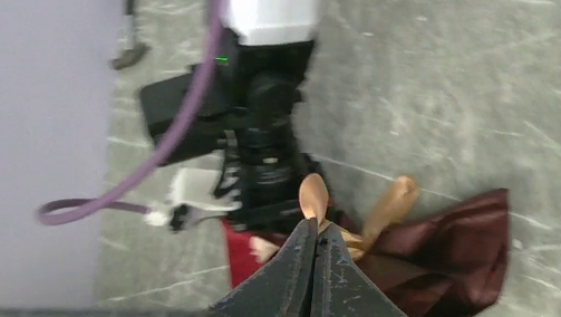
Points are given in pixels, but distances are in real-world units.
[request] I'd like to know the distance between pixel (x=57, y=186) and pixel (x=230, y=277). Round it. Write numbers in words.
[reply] Twenty-eight centimetres.
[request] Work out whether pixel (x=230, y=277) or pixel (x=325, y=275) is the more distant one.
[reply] Pixel (x=230, y=277).
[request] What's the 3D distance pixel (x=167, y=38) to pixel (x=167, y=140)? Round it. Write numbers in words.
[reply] Forty-two centimetres.
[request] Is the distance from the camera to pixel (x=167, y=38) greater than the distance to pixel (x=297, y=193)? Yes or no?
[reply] Yes.
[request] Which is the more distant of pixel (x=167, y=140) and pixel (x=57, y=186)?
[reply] Pixel (x=57, y=186).
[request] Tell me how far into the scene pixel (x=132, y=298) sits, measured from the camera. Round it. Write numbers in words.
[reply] Sixty-seven centimetres.
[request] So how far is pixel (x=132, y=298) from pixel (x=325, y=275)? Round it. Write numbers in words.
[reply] Sixty-three centimetres.
